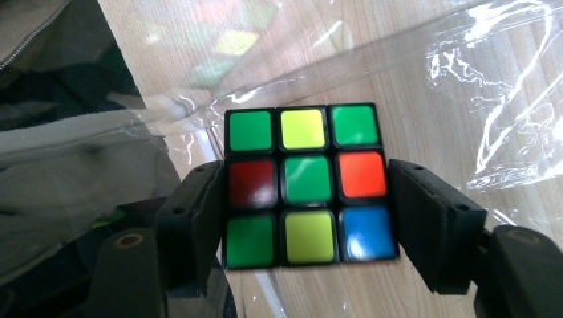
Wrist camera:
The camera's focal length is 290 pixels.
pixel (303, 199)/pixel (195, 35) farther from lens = pixel (195, 35)
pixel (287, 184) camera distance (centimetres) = 9
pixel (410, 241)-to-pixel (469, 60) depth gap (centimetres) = 7
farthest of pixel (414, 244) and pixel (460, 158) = pixel (460, 158)
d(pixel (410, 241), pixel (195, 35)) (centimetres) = 16
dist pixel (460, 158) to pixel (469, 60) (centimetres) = 5
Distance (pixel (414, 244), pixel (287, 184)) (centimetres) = 4
